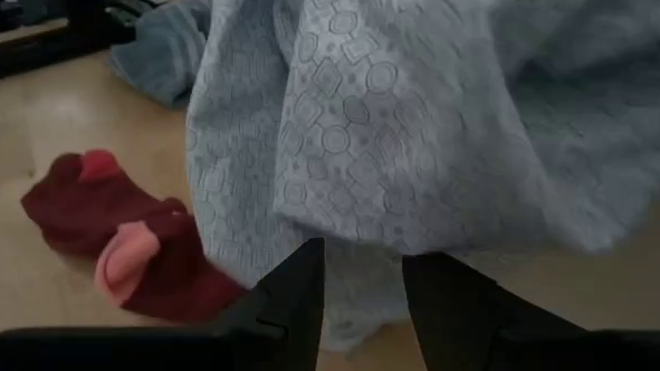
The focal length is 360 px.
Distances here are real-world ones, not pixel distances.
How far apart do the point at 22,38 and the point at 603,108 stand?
2.270 feet

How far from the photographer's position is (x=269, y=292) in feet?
0.229

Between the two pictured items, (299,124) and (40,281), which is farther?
(40,281)

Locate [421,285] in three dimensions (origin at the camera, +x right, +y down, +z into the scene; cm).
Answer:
(2.2, 2.4, 8.7)

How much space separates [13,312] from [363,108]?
275 millimetres

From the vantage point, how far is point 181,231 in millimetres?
231

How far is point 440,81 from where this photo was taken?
0.080m

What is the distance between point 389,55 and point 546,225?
54mm

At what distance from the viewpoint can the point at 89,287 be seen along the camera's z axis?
0.241m

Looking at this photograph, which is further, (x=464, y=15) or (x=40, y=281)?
(x=40, y=281)

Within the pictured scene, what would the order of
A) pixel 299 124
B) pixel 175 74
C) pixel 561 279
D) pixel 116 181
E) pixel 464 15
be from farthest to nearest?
pixel 175 74
pixel 116 181
pixel 561 279
pixel 299 124
pixel 464 15

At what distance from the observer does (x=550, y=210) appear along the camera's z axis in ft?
0.267

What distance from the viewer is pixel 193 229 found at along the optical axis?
0.239 m

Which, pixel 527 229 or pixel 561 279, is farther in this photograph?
pixel 561 279

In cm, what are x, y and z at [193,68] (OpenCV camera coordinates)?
(-14.2, -12.1, 37.7)

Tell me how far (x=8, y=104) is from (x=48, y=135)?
111mm

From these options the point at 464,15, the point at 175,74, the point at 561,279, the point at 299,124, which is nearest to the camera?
the point at 464,15

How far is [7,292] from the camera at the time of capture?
9.49 inches

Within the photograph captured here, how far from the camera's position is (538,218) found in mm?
83

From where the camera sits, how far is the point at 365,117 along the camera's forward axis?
0.089 meters

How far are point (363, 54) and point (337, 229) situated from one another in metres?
0.045

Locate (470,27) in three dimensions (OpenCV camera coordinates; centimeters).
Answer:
(3.0, -3.3, 7.7)

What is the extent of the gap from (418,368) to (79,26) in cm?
58.6
